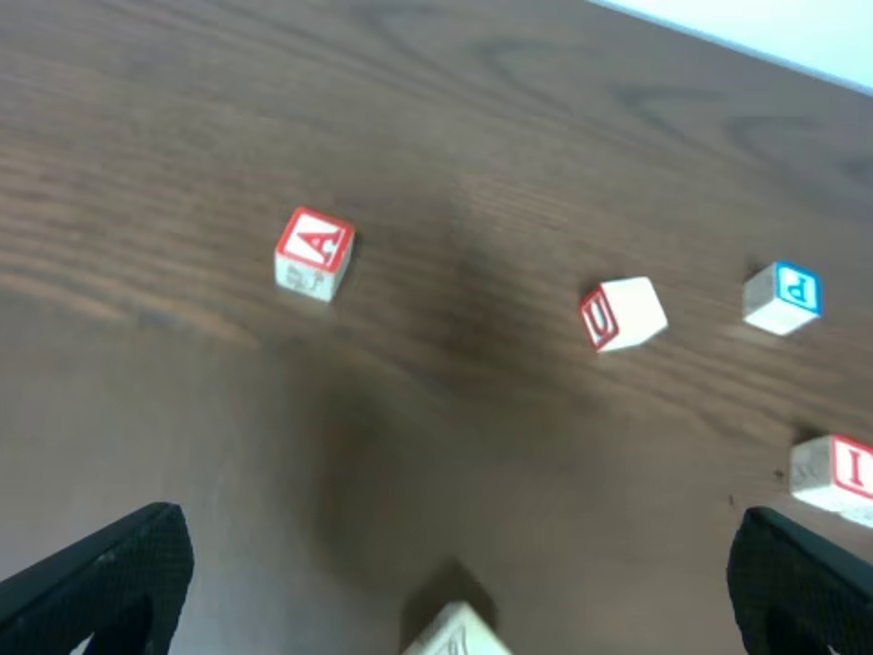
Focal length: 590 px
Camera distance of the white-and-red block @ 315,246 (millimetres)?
280

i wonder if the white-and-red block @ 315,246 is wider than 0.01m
Yes

